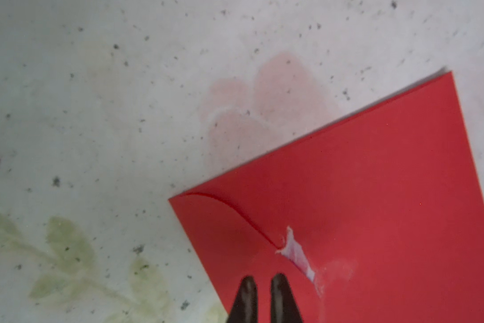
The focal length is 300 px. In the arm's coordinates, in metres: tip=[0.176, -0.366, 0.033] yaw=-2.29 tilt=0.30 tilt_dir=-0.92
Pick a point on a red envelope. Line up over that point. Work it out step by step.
Red envelope: pixel (372, 189)
Where the gripper would land: (261, 252)
Error right in the picture ≈ 0.043 m
Error up in the picture ≈ 0.023 m
Picture right, in the arm's axes = (cos(yaw), sin(yaw)) = (cos(-2.29), sin(-2.29)) = (-0.659, -0.752)
Picture up, in the arm's axes = (-sin(yaw), cos(yaw)) = (0.752, -0.659)
Move = error right · picture right + error up · picture up = 0.043 · (-0.659, -0.752) + 0.023 · (0.752, -0.659) = (-0.011, -0.047) m
Target = tip + move = (0.176, -0.366) + (-0.011, -0.047) = (0.165, -0.413) m
Distance to move = √((-0.011)² + (-0.047)²) = 0.048 m
Already lined up (within 0.02 m)? 0.048 ≥ 0.02, so no
